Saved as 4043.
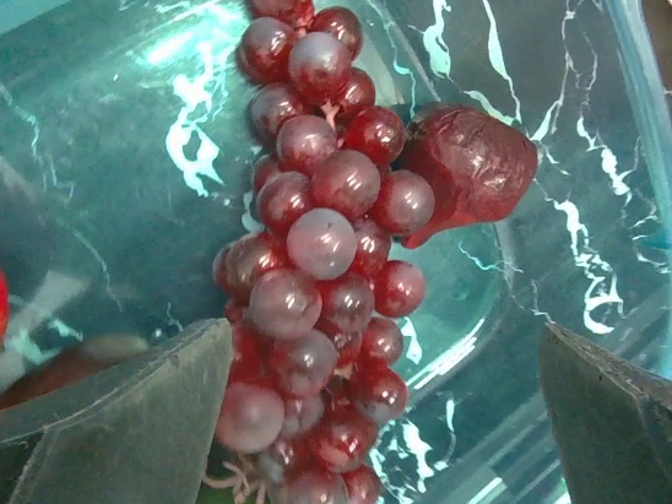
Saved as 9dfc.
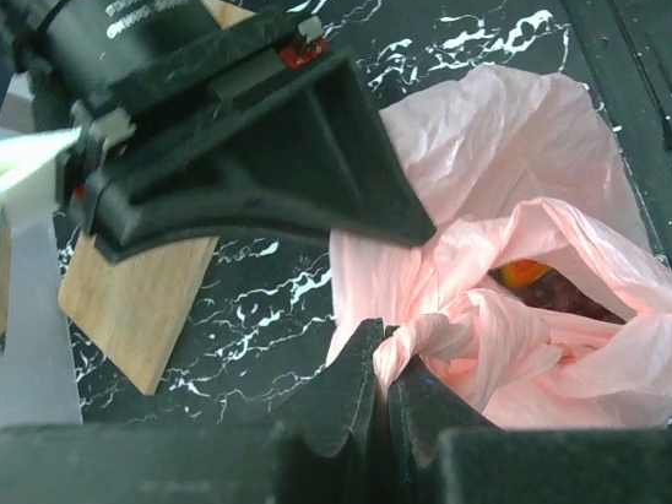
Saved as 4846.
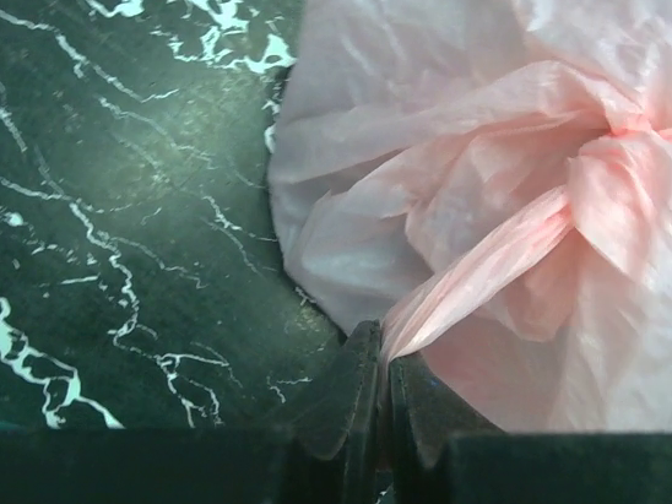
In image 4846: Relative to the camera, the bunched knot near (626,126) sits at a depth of 14.3 cm.
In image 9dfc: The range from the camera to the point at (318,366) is 51.2 cm.
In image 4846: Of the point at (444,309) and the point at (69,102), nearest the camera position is the point at (444,309).
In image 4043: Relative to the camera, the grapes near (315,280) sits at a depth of 15.9 cm.
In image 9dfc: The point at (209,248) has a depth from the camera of 60.1 cm.
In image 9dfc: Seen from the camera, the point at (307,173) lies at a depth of 18.8 cm.
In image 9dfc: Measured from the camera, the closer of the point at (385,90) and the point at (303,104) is the point at (303,104).
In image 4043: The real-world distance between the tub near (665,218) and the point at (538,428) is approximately 16.4 cm.
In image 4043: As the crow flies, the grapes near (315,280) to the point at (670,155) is 12.1 cm.
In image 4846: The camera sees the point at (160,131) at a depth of 31.8 cm.
